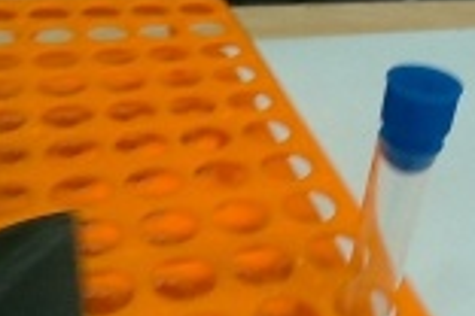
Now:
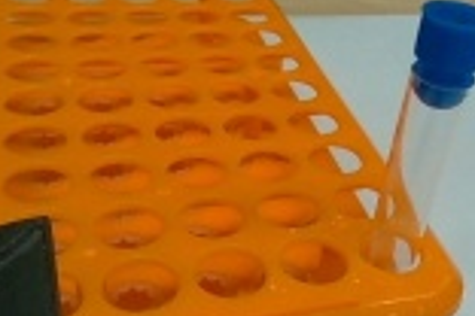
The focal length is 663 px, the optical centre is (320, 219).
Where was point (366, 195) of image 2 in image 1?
[341, 244]
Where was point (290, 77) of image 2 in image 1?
[263, 117]
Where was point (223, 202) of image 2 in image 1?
[195, 258]
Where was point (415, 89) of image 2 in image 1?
[384, 153]
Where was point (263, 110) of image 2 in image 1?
[235, 154]
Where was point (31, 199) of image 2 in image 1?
out of view
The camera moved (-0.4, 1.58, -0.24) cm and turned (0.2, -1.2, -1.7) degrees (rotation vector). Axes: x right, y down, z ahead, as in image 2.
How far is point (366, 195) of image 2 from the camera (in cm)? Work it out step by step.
Same point in image 1: (341, 244)
Lens distortion: small
Without the rotation = (341, 244) rotated by (-0.2, 1.2, 1.7) degrees = (354, 247)
Shift in y = 247 - 195 = 52 px
Pixels from centre = 247 - 219 = 28 px
Depth = (focal length * move down - pixels from centre * move ahead) / shift = (663 * 1.58 - 28 * (-0.24)) / 52 = (1047.54 - (-6.72)) / 52 = 1054.26 / 52 = 20.3 cm
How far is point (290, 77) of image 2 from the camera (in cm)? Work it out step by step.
Same point in image 1: (263, 117)
Lens distortion: small
Without the rotation = (263, 117) rotated by (-0.2, 1.2, 1.7) degrees = (280, 118)
Shift in y = 118 - 77 = 41 px
Pixels from centre = 118 - 219 = -101 px
Depth = (focal length * move down - pixels from centre * move ahead) / shift = (663 * 1.58 - (-101) * (-0.24)) / 41 = (1047.54 - 24.24) / 41 = 1023.3 / 41 = 25.0 cm
